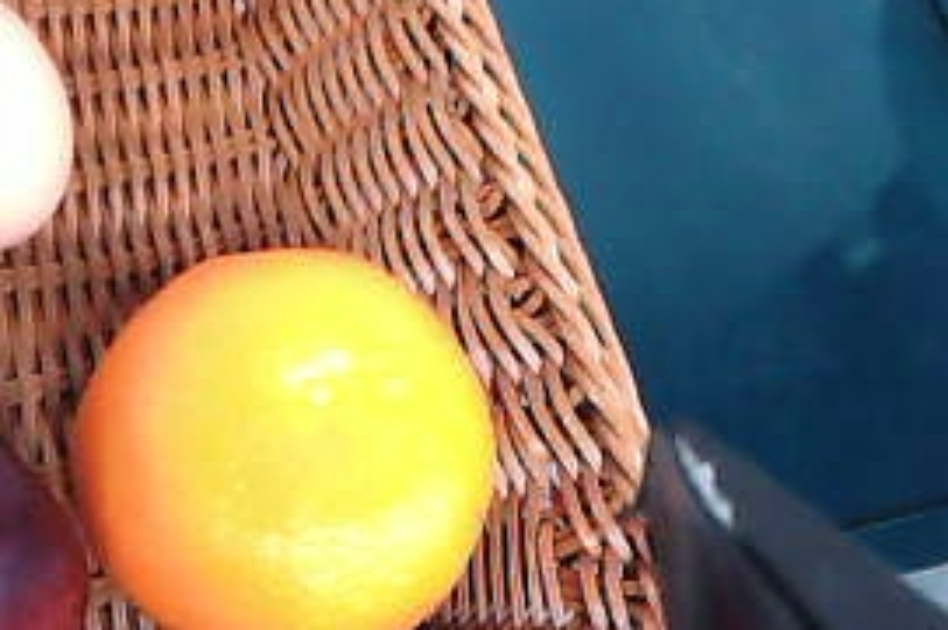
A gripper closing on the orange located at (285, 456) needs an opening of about seventy-five millimetres.
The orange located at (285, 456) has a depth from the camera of two hundred seventy-two millimetres.
